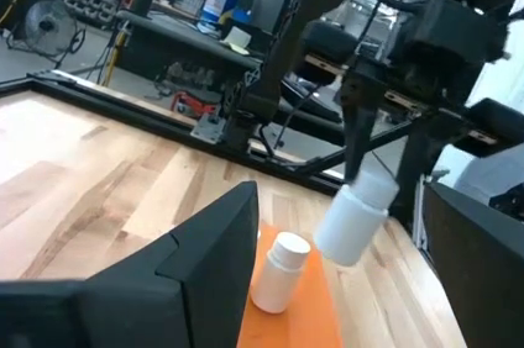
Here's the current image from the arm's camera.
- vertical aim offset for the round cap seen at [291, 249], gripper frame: down: 19 centimeters
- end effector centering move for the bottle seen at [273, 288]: left: 4 centimeters, down: 23 centimeters
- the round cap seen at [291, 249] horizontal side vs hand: left
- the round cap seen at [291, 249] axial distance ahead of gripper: 23 centimeters
